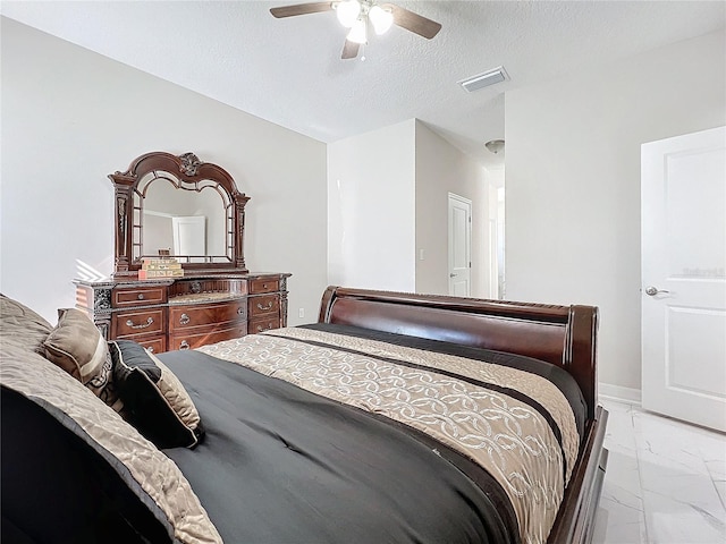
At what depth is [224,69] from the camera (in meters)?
3.06

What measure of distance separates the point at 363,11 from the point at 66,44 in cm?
240

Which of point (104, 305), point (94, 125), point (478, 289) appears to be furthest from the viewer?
point (478, 289)

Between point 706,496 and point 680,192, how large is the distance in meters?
1.88

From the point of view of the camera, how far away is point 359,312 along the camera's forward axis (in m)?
2.24

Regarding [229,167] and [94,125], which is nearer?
[94,125]

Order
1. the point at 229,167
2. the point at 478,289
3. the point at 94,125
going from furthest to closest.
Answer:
the point at 478,289
the point at 229,167
the point at 94,125

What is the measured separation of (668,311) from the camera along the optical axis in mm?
2516

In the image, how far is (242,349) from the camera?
1.62 m

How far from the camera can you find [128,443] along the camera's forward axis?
49cm

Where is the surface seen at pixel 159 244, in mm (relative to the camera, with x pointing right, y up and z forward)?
(-1889, 258, 3293)

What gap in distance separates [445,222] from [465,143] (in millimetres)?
1151

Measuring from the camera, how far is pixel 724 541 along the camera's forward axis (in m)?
1.45

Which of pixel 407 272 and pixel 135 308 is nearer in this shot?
pixel 135 308

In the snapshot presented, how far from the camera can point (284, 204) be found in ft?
14.4

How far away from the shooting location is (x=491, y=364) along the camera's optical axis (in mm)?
1408

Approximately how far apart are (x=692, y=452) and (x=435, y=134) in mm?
3844

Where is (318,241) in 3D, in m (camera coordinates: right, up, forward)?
(-0.61, 0.41, 4.83)

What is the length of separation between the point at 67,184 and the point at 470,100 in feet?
12.0

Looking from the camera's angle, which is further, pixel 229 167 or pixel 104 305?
pixel 229 167

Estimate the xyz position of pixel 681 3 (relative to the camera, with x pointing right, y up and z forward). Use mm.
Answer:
(2043, 1723, 2279)

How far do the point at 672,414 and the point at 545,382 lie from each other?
2.06 metres

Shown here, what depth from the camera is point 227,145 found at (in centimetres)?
380
